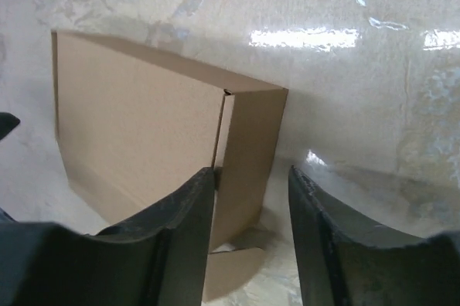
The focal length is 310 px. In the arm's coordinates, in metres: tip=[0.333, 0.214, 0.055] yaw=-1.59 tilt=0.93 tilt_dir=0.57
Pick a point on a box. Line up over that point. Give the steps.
Box: pixel (148, 115)
Going straight down, the gripper lands at: (292, 158)
Error right in the picture ≈ -0.066 m
Error up in the picture ≈ 0.026 m
Picture right, in the arm's axes = (cos(yaw), sin(yaw)) = (cos(-1.59), sin(-1.59)) = (-0.019, -1.000)
Picture up, in the arm's axes = (-sin(yaw), cos(yaw)) = (1.000, -0.019)
Move = error right * picture right + error up * picture up = -0.066 * (-0.019, -1.000) + 0.026 * (1.000, -0.019) = (0.027, 0.066) m
New position = tip + move = (0.333, 0.214) + (0.027, 0.066) = (0.360, 0.280) m
Length of the move = sqrt(0.027^2 + 0.066^2) = 0.071 m
Lined up before moving (within 0.02 m)? 0.071 >= 0.02, so no
